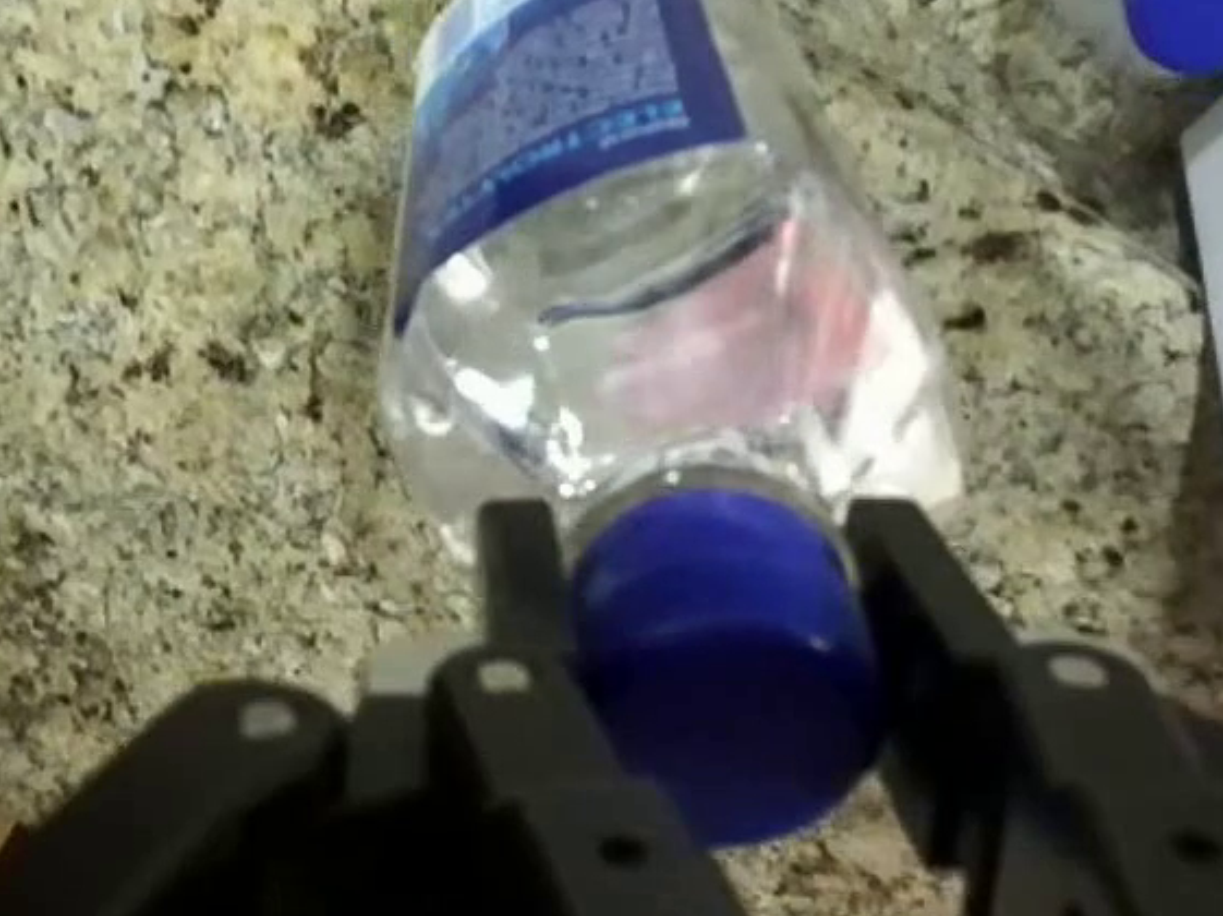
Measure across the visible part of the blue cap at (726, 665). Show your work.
Actual span ~ 3.5 cm
Endpoints: (669, 494), (782, 833)
Span in pixels = sqrt((782 - 669)**2 + (833 - 494)**2) = 357 px
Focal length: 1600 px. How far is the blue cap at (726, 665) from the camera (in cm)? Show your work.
Distance from the camera = focal length * actual span / span in pixels = 1600 * 3.5 / 357 = 15.7 cm
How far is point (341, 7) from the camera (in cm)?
45.0
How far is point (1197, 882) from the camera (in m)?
0.095
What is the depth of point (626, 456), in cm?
17.9
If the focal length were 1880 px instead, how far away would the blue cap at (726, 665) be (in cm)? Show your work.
Distance from the camera = focal length * actual span / span in pixels = 1880 * 3.5 / 357 = 18.4 cm
